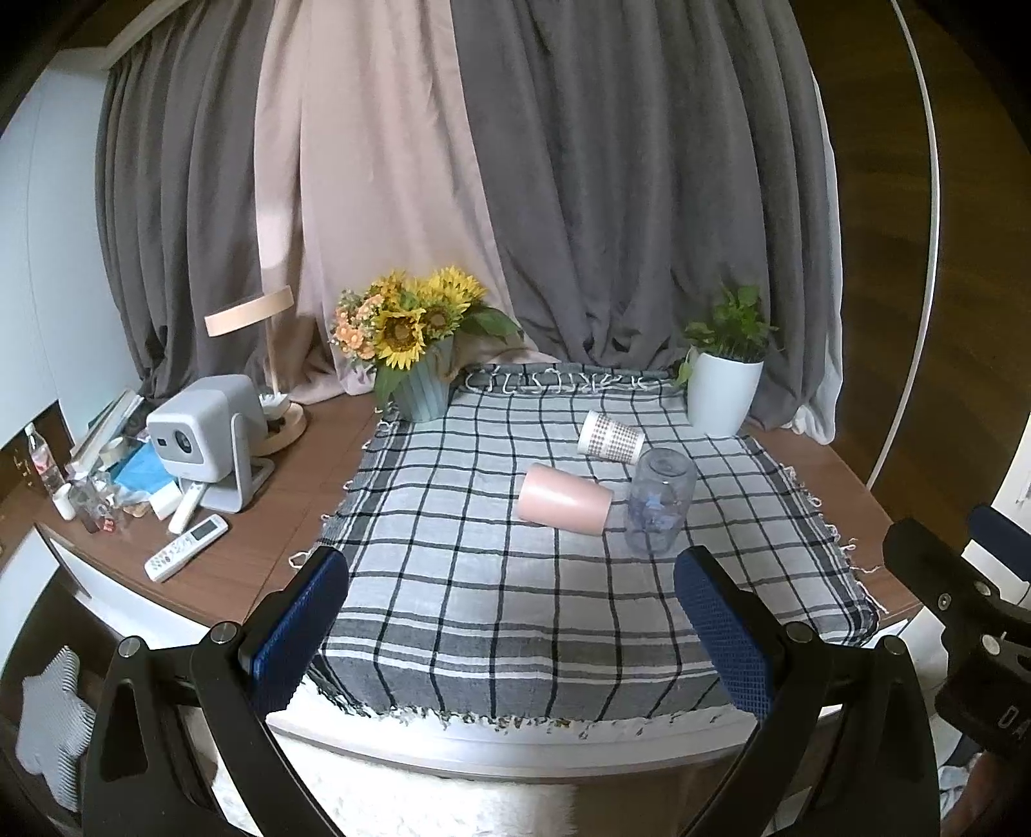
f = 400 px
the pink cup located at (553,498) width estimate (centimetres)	6.7
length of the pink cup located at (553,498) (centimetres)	10.6
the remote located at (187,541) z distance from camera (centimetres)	42.6
